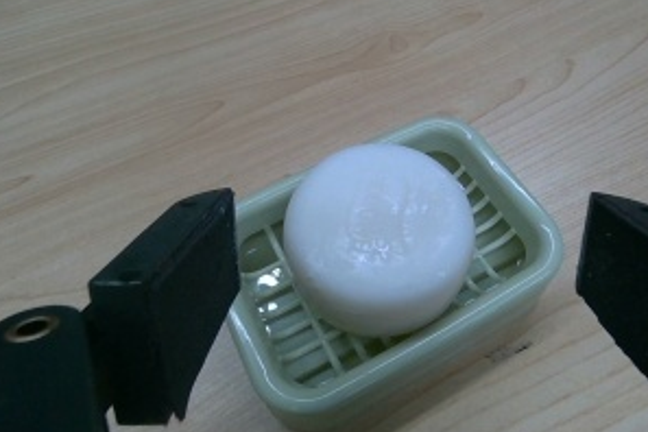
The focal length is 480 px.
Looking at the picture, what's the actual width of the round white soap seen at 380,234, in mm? The round white soap seen at 380,234 is approximately 62 mm in width.
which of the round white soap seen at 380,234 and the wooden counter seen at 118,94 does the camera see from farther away Of the round white soap seen at 380,234 and the wooden counter seen at 118,94, the camera is farther from the wooden counter.
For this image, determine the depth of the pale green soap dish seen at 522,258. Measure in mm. The pale green soap dish seen at 522,258 lies at roughly 185 mm from the camera.
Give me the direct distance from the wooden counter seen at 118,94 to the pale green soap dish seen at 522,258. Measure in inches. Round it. The straight-line distance between the wooden counter seen at 118,94 and the pale green soap dish seen at 522,258 is 9 in.
